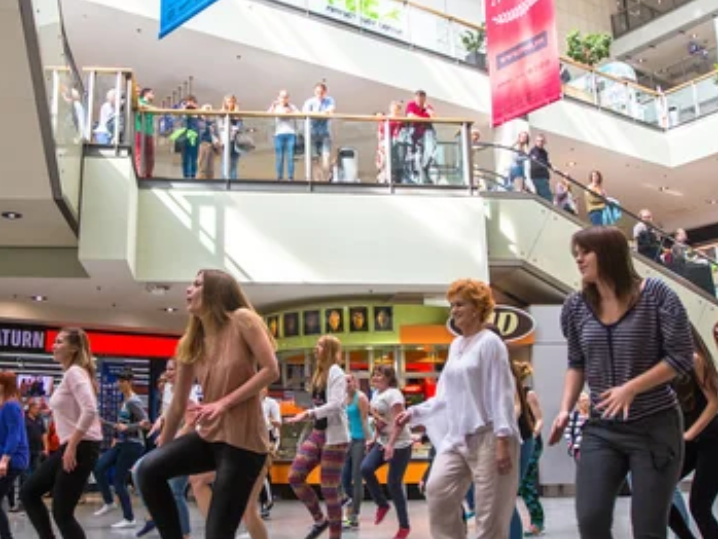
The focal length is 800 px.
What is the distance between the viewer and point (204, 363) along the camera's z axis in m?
3.58

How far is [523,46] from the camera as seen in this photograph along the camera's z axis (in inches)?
444

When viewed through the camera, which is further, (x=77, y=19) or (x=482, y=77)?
(x=482, y=77)

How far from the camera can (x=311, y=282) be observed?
1318cm

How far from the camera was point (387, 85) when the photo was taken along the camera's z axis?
17493 mm

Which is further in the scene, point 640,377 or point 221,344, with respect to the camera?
point 221,344

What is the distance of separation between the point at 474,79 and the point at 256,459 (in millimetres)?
16615

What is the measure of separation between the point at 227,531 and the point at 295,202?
33.7ft

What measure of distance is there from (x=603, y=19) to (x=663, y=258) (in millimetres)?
17180

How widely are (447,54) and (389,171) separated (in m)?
6.27

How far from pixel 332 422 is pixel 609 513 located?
3.63 metres

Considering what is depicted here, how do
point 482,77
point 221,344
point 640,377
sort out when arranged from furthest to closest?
point 482,77 → point 221,344 → point 640,377

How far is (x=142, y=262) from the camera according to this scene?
12715 mm

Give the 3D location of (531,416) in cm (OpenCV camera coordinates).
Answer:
(134, 114, 611)

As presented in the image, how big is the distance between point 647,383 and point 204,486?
10.8ft

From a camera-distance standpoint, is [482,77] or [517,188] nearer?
[517,188]

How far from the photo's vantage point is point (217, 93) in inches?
724

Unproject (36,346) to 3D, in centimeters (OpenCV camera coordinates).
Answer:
(-666, 161, 1759)

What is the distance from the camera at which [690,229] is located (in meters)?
26.4

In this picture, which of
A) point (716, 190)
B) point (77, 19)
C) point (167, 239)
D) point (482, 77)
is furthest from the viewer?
point (716, 190)

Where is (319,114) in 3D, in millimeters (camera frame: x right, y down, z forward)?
(-619, -2556, 13388)

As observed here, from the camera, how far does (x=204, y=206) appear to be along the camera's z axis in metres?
13.0

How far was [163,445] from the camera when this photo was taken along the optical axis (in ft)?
11.8
